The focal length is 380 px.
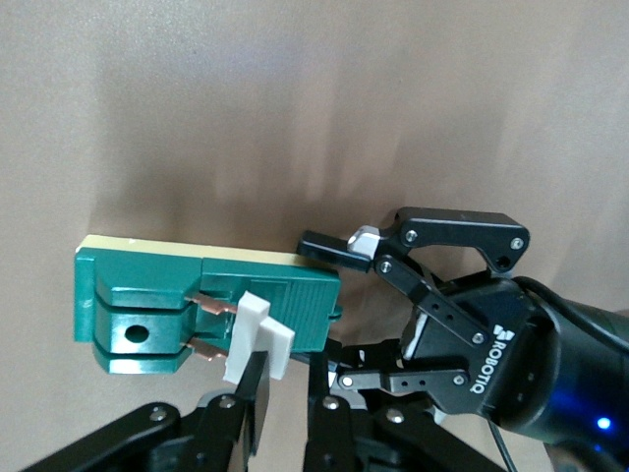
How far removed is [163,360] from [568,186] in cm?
24.9

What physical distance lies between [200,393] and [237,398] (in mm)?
119

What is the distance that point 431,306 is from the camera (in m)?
0.178

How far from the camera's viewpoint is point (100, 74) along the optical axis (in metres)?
0.155

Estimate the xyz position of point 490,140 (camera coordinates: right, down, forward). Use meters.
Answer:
(0.097, -0.054, 0.211)

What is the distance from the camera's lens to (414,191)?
0.211m

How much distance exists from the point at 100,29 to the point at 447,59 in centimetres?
15.6

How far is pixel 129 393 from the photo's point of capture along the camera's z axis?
0.212 meters

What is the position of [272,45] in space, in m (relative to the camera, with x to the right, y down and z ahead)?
(-0.019, -0.085, 0.167)

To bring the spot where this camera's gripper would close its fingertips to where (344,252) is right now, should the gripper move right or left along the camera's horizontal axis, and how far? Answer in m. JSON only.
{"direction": "right", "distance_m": 0.024}

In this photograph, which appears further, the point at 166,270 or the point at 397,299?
the point at 397,299

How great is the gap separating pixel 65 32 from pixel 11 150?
53mm

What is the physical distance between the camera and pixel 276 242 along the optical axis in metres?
0.201

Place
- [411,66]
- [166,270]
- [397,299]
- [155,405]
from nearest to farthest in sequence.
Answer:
[155,405]
[166,270]
[411,66]
[397,299]

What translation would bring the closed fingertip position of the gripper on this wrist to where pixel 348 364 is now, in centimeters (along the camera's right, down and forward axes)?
(2.8, 0.9, 4.1)

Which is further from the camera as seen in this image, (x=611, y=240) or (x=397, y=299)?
(x=611, y=240)

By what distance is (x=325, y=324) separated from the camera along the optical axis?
0.194 m

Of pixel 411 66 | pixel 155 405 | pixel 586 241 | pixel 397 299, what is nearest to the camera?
pixel 155 405

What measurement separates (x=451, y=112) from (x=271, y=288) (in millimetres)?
130

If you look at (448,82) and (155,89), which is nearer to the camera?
(155,89)

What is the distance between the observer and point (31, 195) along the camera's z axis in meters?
0.164

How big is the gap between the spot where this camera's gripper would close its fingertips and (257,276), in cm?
4.6

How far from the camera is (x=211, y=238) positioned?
192 millimetres

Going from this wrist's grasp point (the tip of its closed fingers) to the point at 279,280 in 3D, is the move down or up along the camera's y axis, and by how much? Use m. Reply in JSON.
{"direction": "up", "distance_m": 0.040}

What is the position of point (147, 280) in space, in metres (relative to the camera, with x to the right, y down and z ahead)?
(-0.067, 0.017, 0.151)

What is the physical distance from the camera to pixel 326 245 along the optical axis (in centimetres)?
18.6

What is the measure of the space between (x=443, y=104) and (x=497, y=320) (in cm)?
11.1
